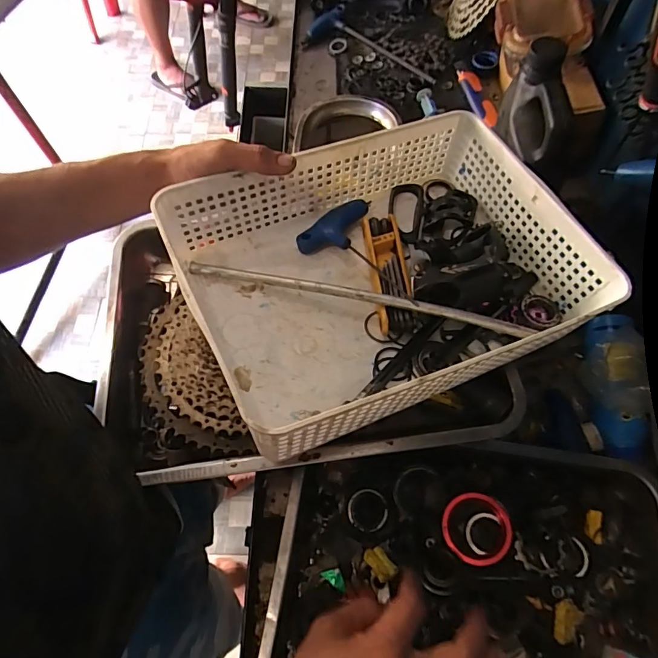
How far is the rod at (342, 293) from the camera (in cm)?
39.8
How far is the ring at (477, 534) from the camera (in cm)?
41.0
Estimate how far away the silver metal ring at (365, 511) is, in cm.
43.5
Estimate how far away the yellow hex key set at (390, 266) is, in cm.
41.9
